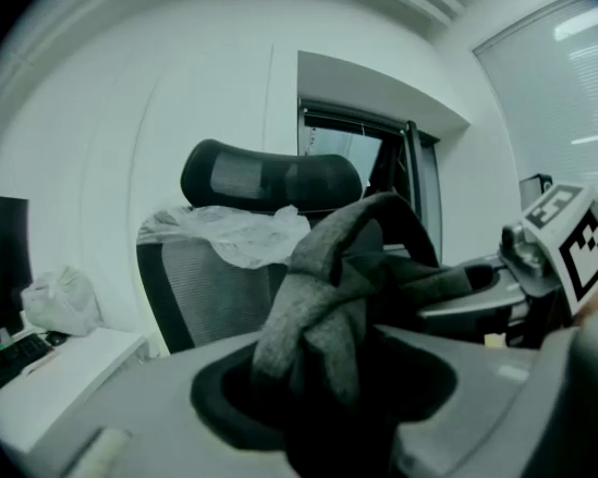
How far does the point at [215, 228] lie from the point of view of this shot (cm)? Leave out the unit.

25.5

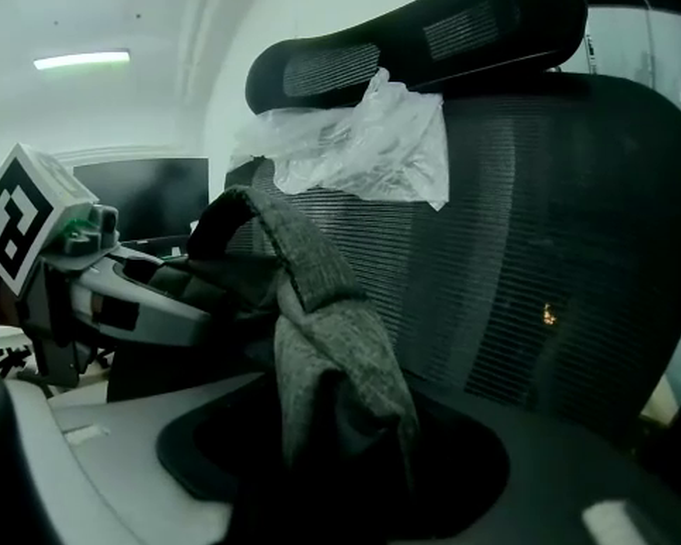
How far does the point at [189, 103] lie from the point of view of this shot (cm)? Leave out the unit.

218.6

